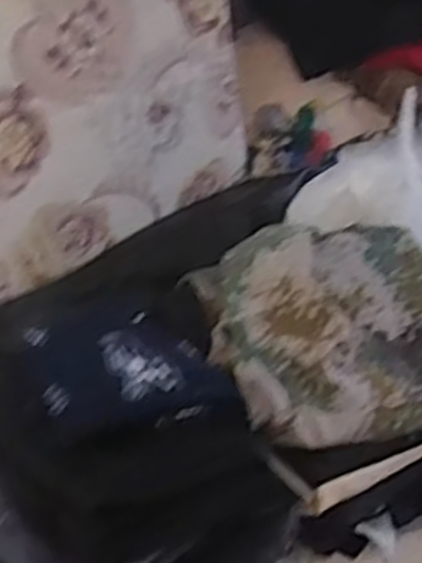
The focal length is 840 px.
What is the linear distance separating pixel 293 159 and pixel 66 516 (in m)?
0.810

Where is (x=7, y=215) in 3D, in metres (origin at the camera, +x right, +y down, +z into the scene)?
(-0.268, -0.088, 1.096)

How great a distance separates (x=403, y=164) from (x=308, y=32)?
435mm

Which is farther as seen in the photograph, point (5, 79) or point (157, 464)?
point (5, 79)

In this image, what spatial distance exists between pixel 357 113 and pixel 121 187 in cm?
48.3

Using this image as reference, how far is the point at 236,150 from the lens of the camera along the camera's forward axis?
4.305 feet

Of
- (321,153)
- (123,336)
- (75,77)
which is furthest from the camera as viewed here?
(321,153)

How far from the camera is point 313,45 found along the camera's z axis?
1.460 metres

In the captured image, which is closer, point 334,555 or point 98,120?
point 334,555

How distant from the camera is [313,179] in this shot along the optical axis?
1183 mm

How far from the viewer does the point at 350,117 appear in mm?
1451

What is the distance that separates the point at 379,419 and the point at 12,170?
21.66 inches

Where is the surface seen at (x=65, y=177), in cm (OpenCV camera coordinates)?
(-19.5, -13.9, 112.2)

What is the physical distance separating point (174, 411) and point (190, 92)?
1.974ft

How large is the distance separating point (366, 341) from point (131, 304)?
0.274 m

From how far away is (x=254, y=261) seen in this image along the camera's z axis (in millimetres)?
929

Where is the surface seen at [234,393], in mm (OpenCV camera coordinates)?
(21, 104, 783)

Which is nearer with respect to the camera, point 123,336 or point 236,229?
point 123,336

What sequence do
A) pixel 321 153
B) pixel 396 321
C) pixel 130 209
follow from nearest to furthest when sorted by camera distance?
pixel 396 321, pixel 130 209, pixel 321 153

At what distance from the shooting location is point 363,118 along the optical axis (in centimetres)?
145.7

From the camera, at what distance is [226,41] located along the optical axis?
1224mm

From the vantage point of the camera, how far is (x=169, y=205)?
1.249 meters

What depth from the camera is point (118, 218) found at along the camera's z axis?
119.6cm
